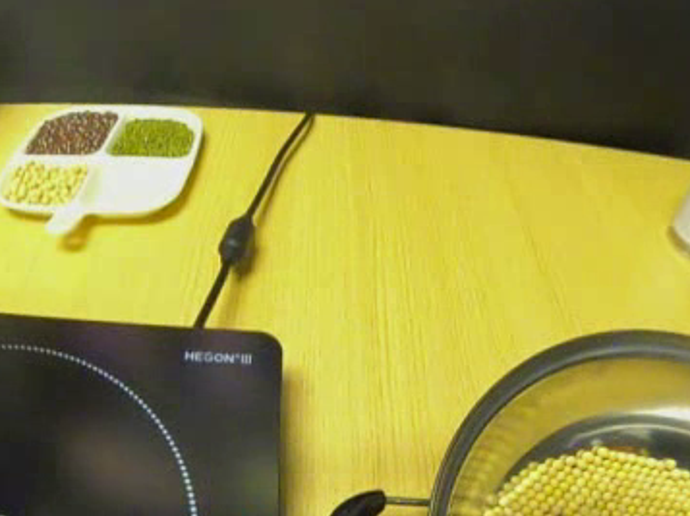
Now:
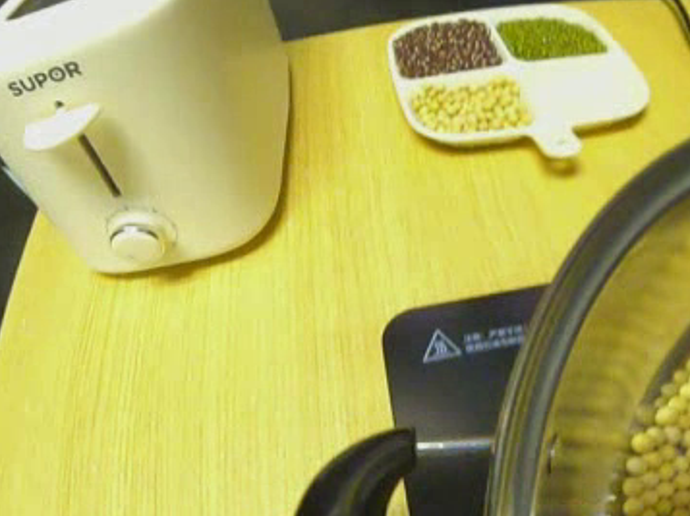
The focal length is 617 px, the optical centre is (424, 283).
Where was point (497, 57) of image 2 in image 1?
[97, 147]
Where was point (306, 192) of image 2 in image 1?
out of view
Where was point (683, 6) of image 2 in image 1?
[312, 124]
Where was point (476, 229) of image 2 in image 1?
out of view
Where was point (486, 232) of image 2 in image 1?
out of view
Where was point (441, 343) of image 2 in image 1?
out of view
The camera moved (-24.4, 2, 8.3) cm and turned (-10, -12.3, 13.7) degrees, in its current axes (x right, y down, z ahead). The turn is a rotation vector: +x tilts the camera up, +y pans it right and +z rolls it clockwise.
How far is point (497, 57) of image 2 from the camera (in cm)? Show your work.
Match in image 1: (97, 147)
Lens distortion: too large to triangulate
Depth by eye ≈ 37.3 cm
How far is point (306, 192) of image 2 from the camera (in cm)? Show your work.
Match in image 1: out of view, so can't triangulate
Depth by eye ≈ 33.4 cm
